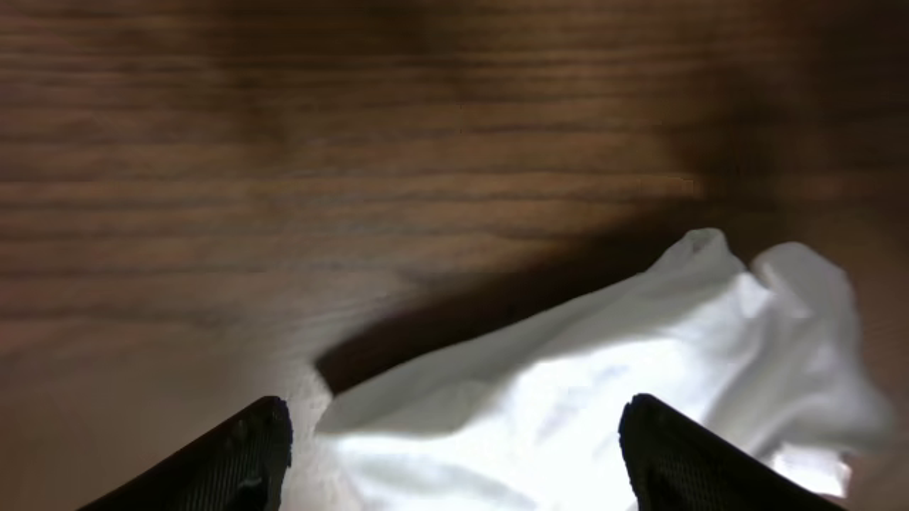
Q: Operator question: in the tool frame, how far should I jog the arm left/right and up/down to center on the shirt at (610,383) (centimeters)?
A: right: 5.9 and down: 5.0
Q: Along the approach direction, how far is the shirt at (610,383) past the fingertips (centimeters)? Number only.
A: 6.7
